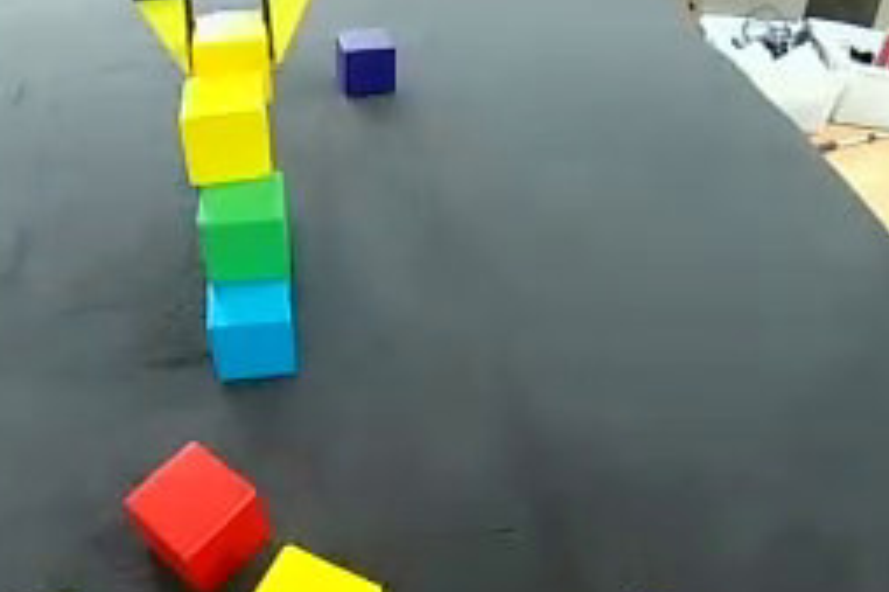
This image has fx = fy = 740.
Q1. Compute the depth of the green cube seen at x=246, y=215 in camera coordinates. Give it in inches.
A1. That's 10.1in.

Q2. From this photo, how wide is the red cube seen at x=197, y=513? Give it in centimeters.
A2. About 4.1cm, judging by the image.

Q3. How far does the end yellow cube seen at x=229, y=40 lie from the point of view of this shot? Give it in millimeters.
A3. About 276mm.

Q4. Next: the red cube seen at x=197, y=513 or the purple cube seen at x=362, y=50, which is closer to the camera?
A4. The red cube is closest.

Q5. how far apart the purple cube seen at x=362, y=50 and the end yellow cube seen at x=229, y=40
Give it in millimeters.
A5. approx 142mm

